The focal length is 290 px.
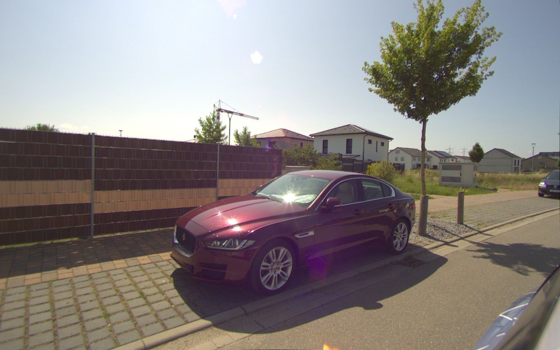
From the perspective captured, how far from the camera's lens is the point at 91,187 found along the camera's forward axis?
17.5 feet

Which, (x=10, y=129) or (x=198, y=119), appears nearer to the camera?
(x=10, y=129)

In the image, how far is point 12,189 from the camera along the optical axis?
4651 millimetres

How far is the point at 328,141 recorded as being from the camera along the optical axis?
47059mm

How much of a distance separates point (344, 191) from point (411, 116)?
4.47 meters

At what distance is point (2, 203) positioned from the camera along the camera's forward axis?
457cm

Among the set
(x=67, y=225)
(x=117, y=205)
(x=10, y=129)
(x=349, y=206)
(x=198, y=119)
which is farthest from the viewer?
(x=198, y=119)

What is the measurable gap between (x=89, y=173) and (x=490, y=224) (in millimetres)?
9605

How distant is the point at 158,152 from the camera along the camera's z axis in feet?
19.8

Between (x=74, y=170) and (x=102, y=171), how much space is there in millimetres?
429

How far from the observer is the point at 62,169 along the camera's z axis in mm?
5027

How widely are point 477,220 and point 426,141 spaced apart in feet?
9.33

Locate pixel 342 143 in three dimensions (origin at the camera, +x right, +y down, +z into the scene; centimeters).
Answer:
(1047, -423, 4544)

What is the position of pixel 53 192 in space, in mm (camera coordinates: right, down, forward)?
(-3826, 351, 4980)

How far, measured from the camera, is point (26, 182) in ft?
15.6

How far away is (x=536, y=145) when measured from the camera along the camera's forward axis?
45.3 meters

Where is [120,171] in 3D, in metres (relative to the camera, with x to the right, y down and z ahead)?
(-3.01, 0.00, 5.59)

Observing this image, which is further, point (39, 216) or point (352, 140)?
point (352, 140)

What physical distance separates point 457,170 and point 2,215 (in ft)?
73.9

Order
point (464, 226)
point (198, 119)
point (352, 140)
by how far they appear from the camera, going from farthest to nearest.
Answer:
point (352, 140) → point (198, 119) → point (464, 226)

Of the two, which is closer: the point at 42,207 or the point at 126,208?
the point at 42,207

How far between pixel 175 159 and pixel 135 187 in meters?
0.97

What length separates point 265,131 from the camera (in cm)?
5844
